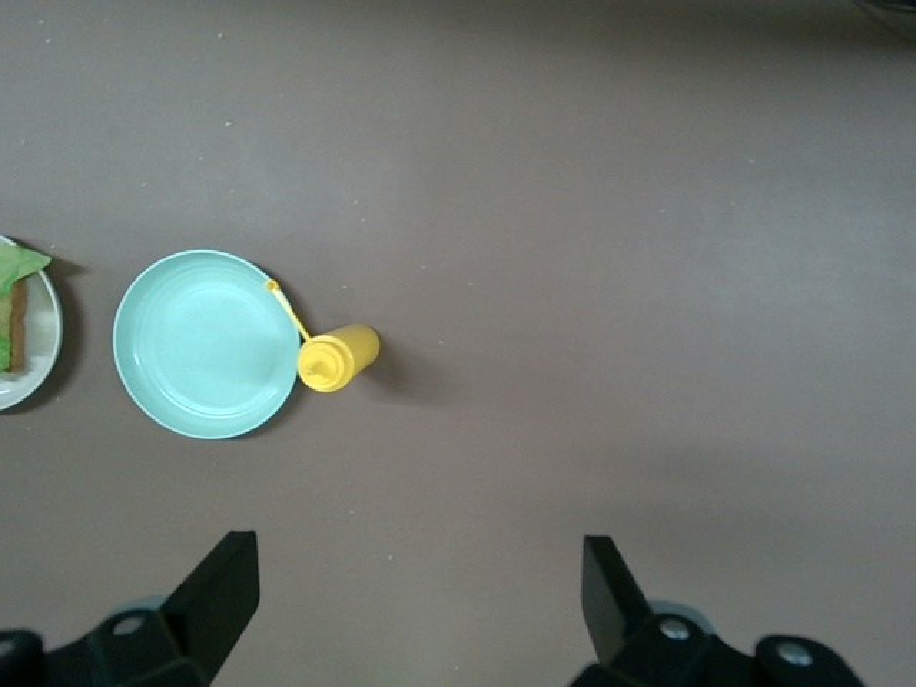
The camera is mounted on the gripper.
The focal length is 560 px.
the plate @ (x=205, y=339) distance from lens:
0.591 m
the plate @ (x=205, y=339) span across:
0.183 m
